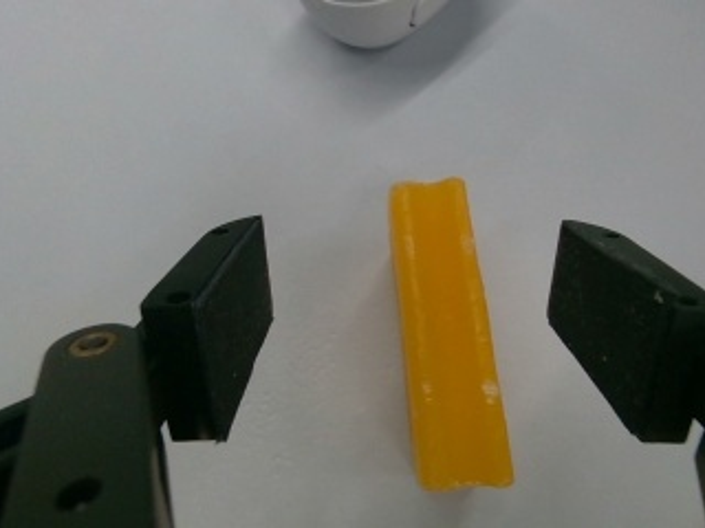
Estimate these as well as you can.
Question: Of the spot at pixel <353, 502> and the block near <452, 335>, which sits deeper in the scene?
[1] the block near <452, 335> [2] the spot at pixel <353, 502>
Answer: [2]

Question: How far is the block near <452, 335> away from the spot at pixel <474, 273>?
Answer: 0.024 m

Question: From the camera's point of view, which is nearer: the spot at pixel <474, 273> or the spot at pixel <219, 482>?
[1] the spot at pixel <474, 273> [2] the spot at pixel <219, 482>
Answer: [1]

